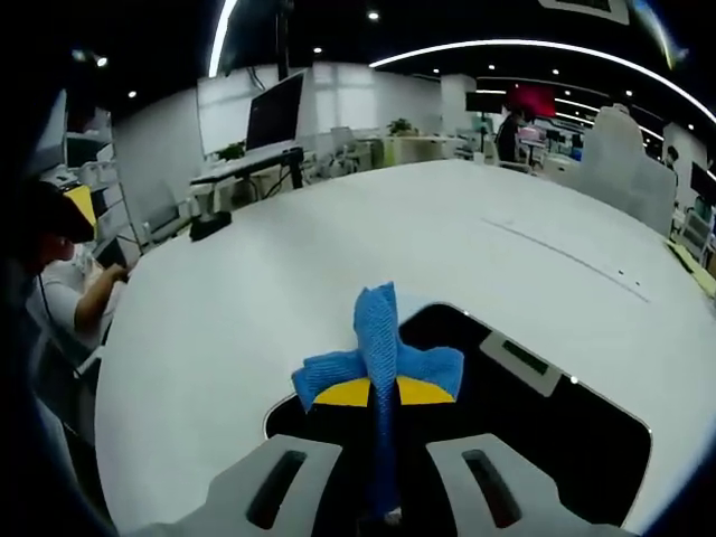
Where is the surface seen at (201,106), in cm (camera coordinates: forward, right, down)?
(257.3, -306.6, -301.5)

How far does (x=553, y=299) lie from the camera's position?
0.578 ft

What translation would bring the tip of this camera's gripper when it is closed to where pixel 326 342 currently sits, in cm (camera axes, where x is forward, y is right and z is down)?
(3.6, -4.5, -0.6)

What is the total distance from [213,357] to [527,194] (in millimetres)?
657

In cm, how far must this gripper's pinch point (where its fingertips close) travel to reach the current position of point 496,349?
7.4

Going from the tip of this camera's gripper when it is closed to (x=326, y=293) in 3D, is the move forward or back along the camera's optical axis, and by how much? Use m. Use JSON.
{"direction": "forward", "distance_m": 0.084}

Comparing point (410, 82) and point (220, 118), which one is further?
point (410, 82)

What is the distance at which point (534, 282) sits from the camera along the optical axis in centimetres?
19.9

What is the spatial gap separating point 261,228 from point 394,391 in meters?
0.36

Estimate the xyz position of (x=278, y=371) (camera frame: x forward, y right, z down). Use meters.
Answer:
(0.143, -0.065, 0.067)

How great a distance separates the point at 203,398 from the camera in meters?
0.12

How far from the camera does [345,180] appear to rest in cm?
60.1

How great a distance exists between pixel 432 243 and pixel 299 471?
0.26 m

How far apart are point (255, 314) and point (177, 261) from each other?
0.27 metres

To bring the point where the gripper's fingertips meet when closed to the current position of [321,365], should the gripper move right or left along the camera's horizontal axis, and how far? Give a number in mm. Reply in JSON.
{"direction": "left", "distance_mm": 40}

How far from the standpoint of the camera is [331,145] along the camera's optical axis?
12.451 feet

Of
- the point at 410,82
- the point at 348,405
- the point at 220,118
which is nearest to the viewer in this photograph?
the point at 348,405

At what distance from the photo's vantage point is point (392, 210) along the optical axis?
375 mm

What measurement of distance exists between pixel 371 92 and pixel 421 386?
573.5 centimetres

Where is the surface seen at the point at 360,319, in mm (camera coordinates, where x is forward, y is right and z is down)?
(134, -7, 26)

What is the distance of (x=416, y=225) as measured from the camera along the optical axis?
1.051ft

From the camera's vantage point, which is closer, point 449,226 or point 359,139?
point 449,226

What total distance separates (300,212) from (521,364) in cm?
40.8

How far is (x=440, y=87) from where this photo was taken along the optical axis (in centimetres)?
479.0

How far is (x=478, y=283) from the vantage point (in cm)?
20.7

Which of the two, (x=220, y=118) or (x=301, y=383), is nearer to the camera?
(x=301, y=383)

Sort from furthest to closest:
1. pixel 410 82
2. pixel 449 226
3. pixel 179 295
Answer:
pixel 410 82
pixel 449 226
pixel 179 295
